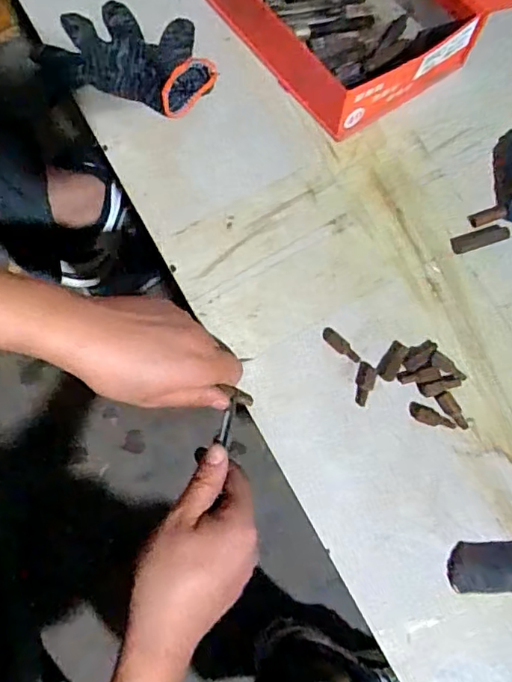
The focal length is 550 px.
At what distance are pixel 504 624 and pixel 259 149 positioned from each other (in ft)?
1.331

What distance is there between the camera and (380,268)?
0.440 metres

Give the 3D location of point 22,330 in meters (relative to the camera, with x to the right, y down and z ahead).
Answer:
(-0.136, -0.006, 0.319)

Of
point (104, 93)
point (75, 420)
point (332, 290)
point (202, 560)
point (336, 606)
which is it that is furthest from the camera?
point (75, 420)

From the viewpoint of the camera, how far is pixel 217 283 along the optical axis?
0.440 metres

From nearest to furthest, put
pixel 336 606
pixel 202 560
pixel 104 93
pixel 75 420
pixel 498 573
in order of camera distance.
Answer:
pixel 202 560, pixel 498 573, pixel 104 93, pixel 336 606, pixel 75 420

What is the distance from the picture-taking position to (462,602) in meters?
0.370

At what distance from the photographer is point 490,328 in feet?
1.393

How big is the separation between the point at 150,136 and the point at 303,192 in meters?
0.144

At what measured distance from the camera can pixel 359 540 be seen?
38.2 centimetres

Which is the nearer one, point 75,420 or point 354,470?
point 354,470

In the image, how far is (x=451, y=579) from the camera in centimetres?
37.4

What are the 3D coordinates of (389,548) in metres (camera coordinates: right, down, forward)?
(0.092, 0.144, 0.380)

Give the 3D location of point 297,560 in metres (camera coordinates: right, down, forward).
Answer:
(0.060, 0.313, 0.781)

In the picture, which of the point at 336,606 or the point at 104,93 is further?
the point at 336,606

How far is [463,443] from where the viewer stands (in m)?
0.397

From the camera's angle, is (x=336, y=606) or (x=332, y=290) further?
(x=336, y=606)

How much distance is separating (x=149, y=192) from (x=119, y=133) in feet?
0.209

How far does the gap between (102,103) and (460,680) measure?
0.526 m

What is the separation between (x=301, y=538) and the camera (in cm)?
78.9

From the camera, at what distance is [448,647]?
362 mm

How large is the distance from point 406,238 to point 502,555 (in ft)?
0.808

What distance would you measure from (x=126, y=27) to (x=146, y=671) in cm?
53.4
